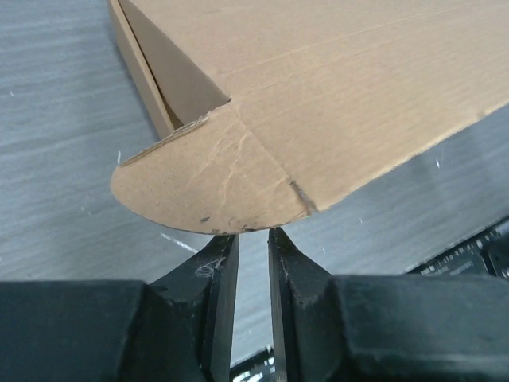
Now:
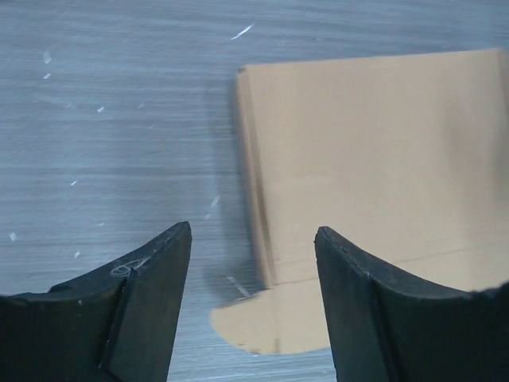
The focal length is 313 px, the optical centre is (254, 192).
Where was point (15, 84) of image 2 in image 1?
out of view
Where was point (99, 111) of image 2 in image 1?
out of view
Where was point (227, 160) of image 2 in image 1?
[118, 110]
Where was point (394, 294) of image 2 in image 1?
on the gripper
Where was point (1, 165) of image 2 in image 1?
out of view
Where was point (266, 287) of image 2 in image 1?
moved
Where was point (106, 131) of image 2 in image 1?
out of view
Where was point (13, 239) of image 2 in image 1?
out of view
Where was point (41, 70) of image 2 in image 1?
out of view
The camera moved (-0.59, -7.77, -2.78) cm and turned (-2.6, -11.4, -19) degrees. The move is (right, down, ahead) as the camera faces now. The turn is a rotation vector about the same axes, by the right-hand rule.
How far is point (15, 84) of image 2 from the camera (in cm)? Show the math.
In image 1: out of view, so can't triangulate
Depth by eye ~ 28.2 cm
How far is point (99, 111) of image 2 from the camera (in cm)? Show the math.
In image 1: out of view, so can't triangulate
Depth by eye ~ 29.2 cm
